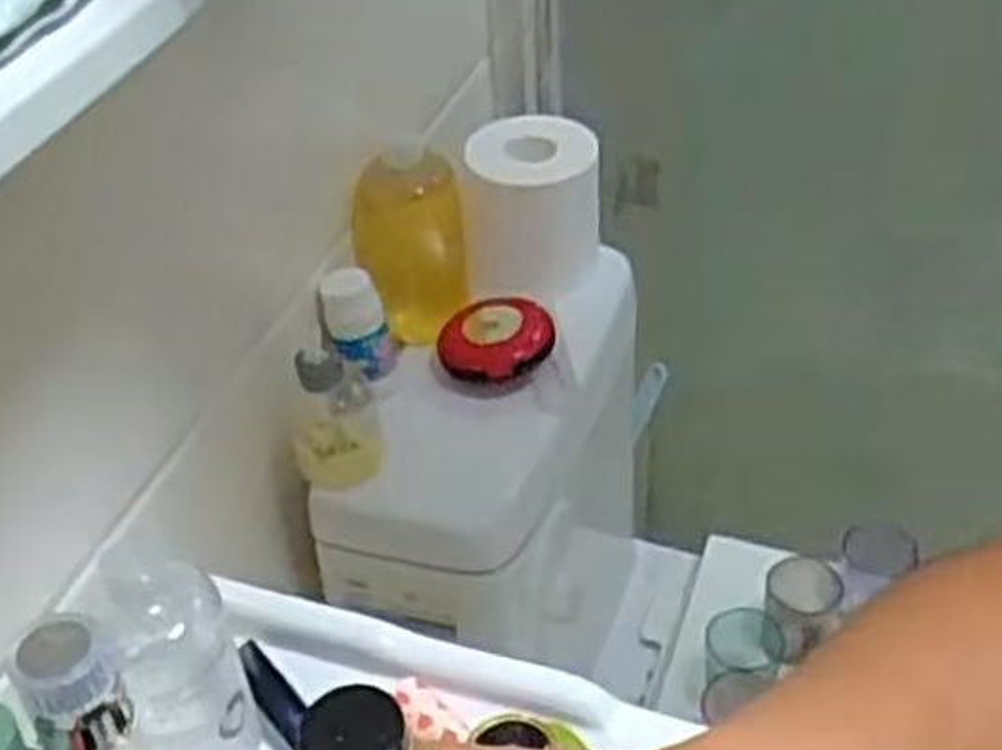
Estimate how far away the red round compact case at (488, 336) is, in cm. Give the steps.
Opposite edges: (436, 341), (555, 341)
Physical size ≈ 8.6 cm
Size in pixels = 555 - 436 = 119 px
Focal length ≈ 1250 px
Depth = focal length · physical size / size in pixels = 1250 · 8.6 / 119 = 90.3 cm
